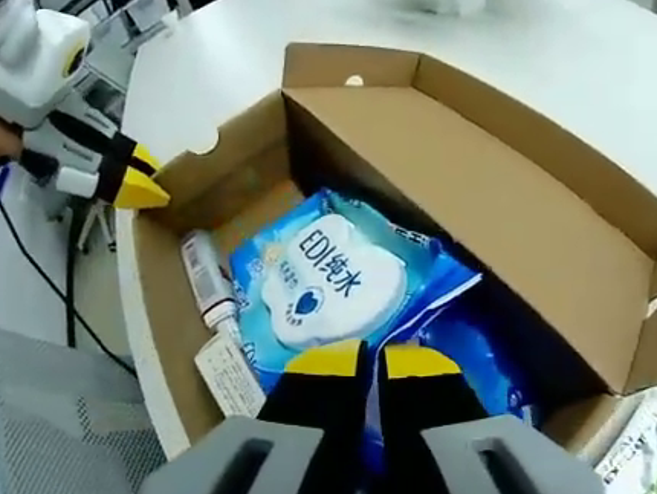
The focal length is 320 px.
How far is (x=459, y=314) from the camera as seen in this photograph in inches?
5.70

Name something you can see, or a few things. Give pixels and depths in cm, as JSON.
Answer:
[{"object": "open cardboard shoe box", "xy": [492, 181], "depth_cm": 17.7}, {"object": "white bottle", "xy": [203, 277], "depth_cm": 23.6}]

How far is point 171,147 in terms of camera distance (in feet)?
1.378

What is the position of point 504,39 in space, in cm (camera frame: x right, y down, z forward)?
(25.4, -30.1, 34.7)

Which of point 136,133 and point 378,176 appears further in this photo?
point 136,133

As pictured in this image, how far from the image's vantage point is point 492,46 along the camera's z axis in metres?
0.342

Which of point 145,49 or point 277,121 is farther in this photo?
point 145,49

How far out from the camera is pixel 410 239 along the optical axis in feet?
0.467

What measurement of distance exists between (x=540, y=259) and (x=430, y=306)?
0.063 metres

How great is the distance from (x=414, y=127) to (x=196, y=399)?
22.7 centimetres

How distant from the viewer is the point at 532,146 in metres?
0.212

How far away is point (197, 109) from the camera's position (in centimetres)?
46.0

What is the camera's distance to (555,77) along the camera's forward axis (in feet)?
0.920

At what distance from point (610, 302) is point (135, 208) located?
305 mm

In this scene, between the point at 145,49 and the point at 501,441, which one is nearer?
the point at 501,441

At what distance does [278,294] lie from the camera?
164 mm

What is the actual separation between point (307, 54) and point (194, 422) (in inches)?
10.44

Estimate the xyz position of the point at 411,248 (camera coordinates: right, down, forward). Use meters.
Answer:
(0.037, 0.001, 0.139)
